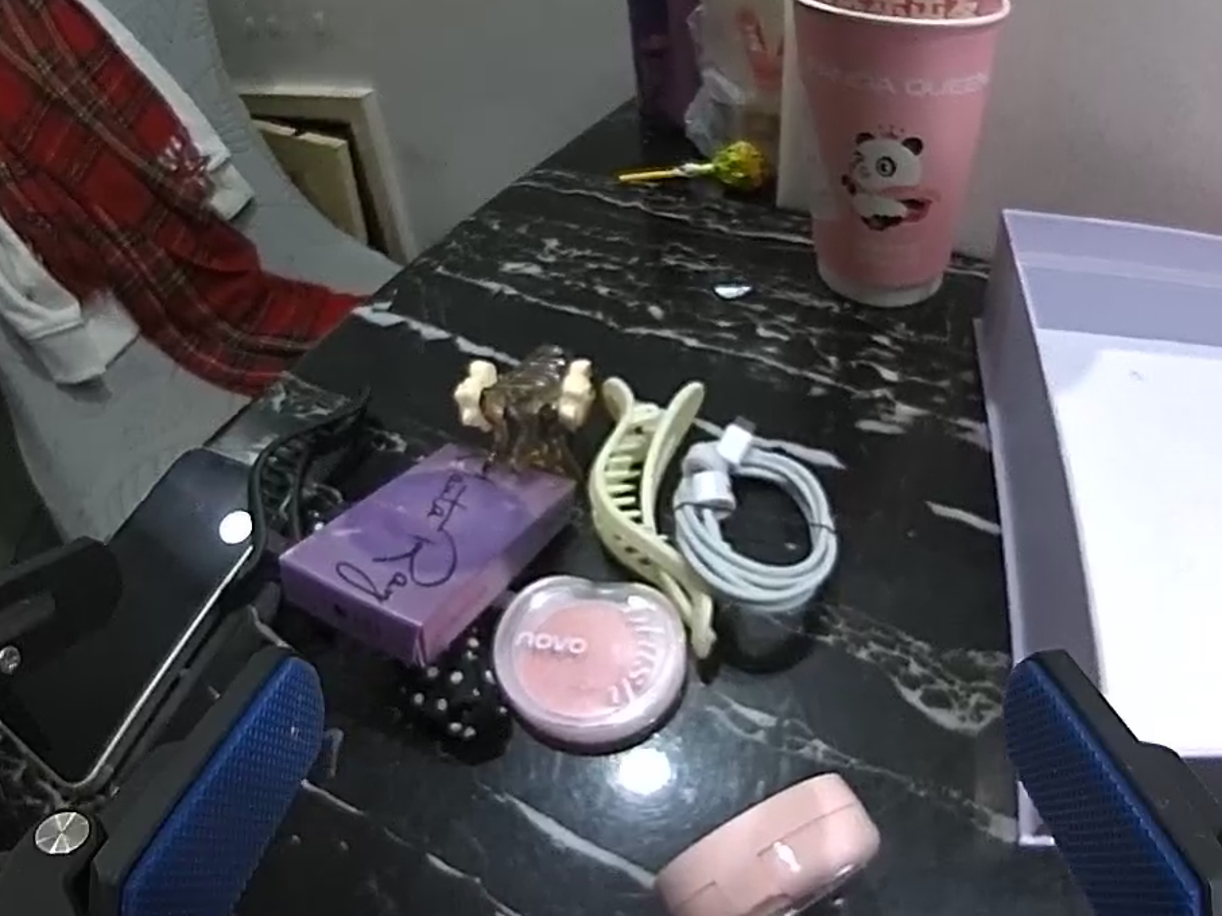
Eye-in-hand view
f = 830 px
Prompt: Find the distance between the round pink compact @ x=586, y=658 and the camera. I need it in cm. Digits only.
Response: 22.9

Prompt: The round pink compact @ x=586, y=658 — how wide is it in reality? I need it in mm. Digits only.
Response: 56

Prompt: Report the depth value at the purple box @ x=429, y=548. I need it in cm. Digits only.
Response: 22.5

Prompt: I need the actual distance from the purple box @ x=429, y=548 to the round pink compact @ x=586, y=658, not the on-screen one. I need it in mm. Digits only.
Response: 54

